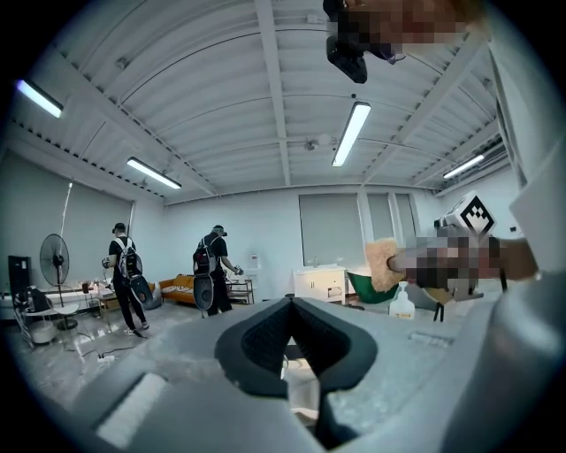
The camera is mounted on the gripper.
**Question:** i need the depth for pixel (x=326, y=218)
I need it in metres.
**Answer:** 2.94 metres.

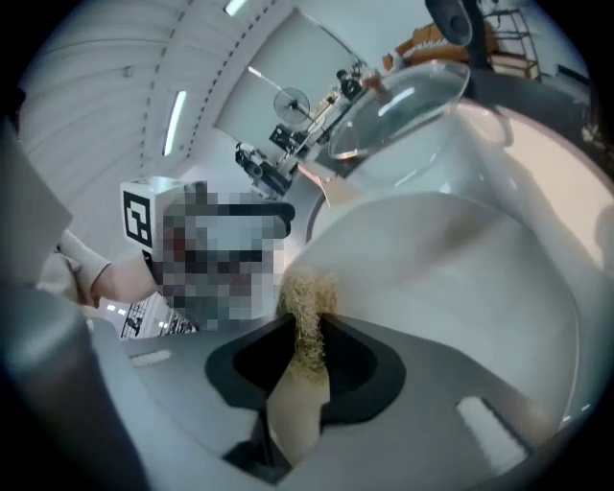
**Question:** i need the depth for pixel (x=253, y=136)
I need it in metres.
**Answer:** 2.95 metres.

